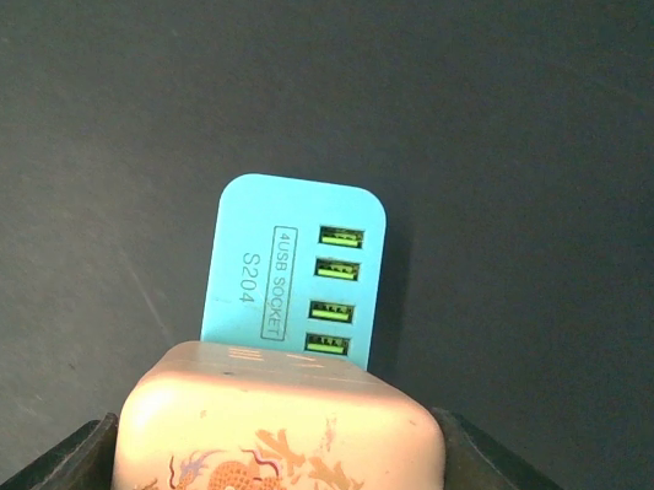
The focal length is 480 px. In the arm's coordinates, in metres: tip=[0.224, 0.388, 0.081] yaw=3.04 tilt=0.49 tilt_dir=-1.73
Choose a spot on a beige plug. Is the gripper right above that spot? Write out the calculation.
Beige plug: pixel (281, 469)
Spot straight below the gripper: (271, 441)
Error right in the picture ≈ 0.001 m
Error up in the picture ≈ 0.001 m
Picture right, in the arm's axes = (cos(yaw), sin(yaw)) = (cos(3.04), sin(3.04)) = (-0.995, 0.101)
Picture up, in the arm's axes = (-sin(yaw), cos(yaw)) = (-0.101, -0.995)
Move = error right * picture right + error up * picture up = 0.001 * (-0.995, 0.101) + 0.001 * (-0.101, -0.995) = (-0.001, -0.001) m
Target = tip + move = (0.224, 0.388) + (-0.001, -0.001) = (0.223, 0.387) m
Length of the move = sqrt((-0.001)^2 + (-0.001)^2) = 0.001 m
Lined up (within 0.02 m)? 0.001 < 0.02, so yes
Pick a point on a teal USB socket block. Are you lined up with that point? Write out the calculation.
Teal USB socket block: pixel (293, 273)
Spot straight below the gripper: (271, 441)
Error right in the picture ≈ 0.008 m
Error up in the picture ≈ 0.035 m
Picture right, in the arm's axes = (cos(yaw), sin(yaw)) = (cos(3.04), sin(3.04)) = (-0.995, 0.101)
Picture up, in the arm's axes = (-sin(yaw), cos(yaw)) = (-0.101, -0.995)
Move = error right * picture right + error up * picture up = 0.008 * (-0.995, 0.101) + 0.035 * (-0.101, -0.995) = (-0.011, -0.034) m
Target = tip + move = (0.224, 0.388) + (-0.011, -0.034) = (0.213, 0.354) m
Length of the move = sqrt((-0.011)^2 + (-0.034)^2) = 0.036 m
Lined up (within 0.02 m)? 0.036 >= 0.02, so no
